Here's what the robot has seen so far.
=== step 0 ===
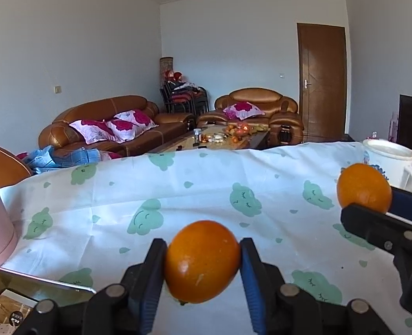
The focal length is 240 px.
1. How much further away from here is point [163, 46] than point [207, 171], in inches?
156.1 inches
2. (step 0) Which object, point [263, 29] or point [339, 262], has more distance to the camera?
point [263, 29]
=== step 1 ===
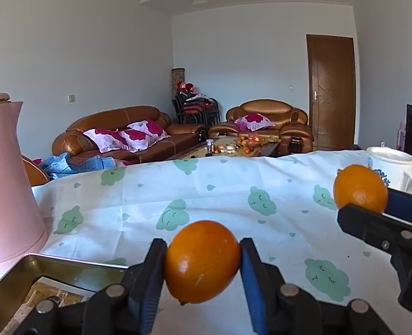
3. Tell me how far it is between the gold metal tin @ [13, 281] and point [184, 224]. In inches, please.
9.6 inches
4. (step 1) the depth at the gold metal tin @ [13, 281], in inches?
6.5 inches
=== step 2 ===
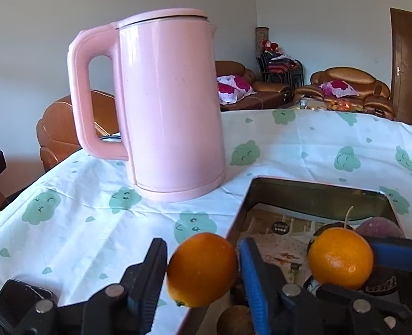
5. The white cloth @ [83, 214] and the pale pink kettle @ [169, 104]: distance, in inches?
6.9 inches
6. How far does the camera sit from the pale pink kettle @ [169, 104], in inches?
10.3 inches
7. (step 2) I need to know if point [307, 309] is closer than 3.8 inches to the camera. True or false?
true
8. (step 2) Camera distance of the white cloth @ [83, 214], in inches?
10.9 inches
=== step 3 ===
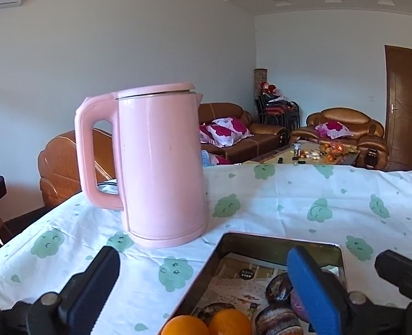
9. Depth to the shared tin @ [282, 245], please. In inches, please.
10.6 inches
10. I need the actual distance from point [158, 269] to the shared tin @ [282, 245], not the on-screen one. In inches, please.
6.3 inches
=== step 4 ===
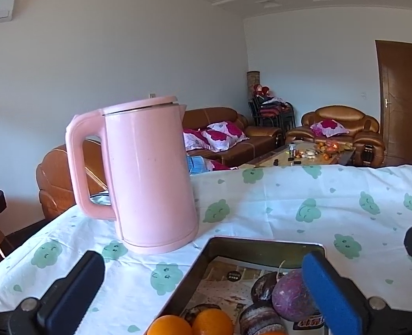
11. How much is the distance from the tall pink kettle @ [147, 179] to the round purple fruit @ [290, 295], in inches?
9.5 inches
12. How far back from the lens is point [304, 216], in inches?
16.3 inches
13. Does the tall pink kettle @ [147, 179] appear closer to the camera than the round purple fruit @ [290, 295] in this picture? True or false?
false
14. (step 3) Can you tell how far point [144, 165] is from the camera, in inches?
12.4 inches
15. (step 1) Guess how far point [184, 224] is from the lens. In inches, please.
13.4 inches
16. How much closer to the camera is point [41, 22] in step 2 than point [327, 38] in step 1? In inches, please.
75.7 inches
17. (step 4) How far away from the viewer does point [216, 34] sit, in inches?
148.2 inches
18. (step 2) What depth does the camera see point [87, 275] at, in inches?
7.4 inches
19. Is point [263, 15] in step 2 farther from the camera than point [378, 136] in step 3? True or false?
true
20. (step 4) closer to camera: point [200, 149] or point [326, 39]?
point [200, 149]
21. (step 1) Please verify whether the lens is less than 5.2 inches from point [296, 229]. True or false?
false
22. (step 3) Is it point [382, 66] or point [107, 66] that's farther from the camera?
point [382, 66]
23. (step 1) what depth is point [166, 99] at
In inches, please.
173.0 inches
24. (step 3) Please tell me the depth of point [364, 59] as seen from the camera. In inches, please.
127.1 inches
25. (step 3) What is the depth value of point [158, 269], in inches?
11.3 inches
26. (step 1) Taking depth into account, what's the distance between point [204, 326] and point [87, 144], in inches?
97.3 inches
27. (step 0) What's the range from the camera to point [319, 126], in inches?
155.6 inches
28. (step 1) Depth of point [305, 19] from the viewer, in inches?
136.9 inches
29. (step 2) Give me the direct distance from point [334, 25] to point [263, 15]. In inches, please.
55.9 inches
